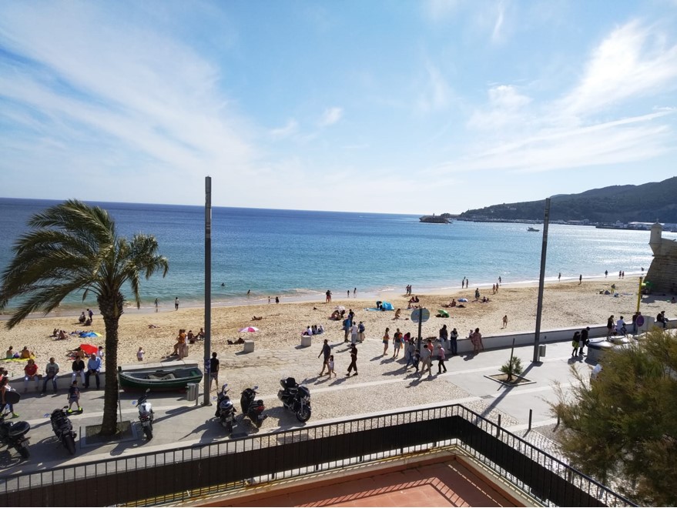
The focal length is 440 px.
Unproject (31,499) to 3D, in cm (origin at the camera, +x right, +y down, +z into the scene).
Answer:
(-395, 315, 572)

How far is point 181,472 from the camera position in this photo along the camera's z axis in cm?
653

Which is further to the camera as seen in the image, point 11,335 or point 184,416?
point 11,335

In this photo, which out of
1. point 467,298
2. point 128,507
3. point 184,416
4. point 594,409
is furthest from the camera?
point 467,298

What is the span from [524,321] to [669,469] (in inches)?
1040

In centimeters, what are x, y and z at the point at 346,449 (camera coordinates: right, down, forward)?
(13, 340, 771)

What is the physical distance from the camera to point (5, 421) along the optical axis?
33.5 feet

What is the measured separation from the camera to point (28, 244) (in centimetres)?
957

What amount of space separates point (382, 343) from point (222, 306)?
2079 centimetres

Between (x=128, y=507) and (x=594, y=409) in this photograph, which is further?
(x=594, y=409)

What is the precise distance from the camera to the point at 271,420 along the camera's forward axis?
11.7m

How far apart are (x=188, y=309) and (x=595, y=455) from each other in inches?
1315

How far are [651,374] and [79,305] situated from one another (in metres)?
40.9

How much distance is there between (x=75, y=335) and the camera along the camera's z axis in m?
25.6

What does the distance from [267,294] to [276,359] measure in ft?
91.6

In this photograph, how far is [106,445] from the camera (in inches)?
392

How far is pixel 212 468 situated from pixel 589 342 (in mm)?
16370

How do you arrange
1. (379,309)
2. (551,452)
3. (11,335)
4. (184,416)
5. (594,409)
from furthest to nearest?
(379,309) → (11,335) → (184,416) → (551,452) → (594,409)

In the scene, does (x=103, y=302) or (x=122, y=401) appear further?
(x=122, y=401)

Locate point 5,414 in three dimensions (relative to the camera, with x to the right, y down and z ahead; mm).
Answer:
(-8208, 3961, 10977)

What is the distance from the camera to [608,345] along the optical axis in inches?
610

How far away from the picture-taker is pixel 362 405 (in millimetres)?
12836

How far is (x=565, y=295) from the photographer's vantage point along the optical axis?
4459 cm
